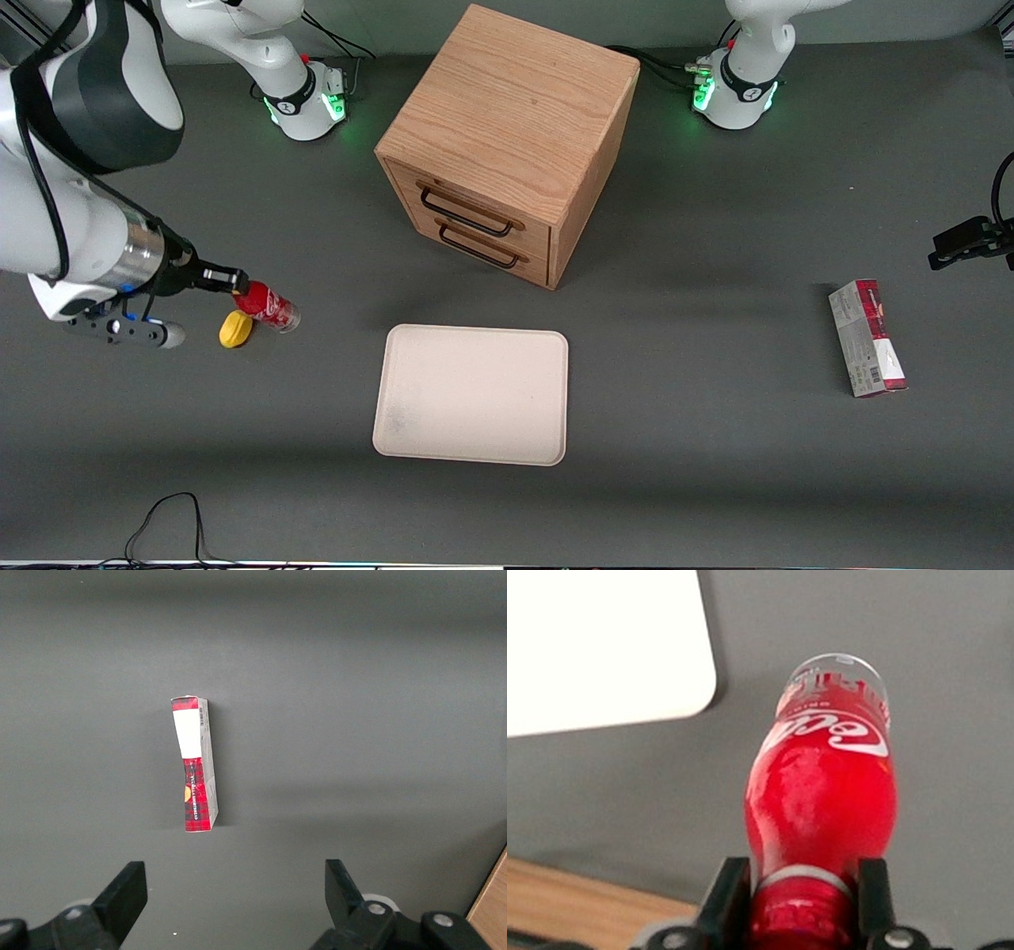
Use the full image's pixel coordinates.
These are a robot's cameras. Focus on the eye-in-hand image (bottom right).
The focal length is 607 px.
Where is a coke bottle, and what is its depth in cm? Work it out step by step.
Pixel: (818, 796)
Opposite edges: (747, 837), (890, 838)
Span in pixels = sqrt((890 - 747)^2 + (838 - 837)^2) = 143 px
Physical span: about 4.2 cm
Depth = focal length * physical span / span in pixels = 607 * 4.2 / 143 = 17.8 cm
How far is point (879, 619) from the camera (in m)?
0.514
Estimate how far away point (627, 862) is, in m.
0.587
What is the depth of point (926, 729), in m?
0.542
